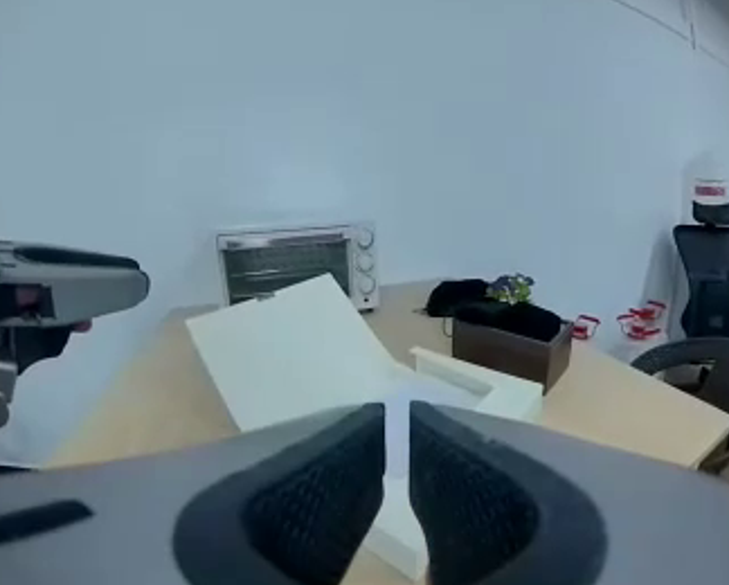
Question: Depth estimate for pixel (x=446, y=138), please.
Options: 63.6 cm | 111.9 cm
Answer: 111.9 cm

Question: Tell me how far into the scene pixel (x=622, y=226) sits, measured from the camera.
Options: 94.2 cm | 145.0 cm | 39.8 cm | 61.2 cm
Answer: 145.0 cm

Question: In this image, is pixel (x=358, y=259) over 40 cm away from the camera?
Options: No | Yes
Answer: Yes

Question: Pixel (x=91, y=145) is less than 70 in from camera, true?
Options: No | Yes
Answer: Yes

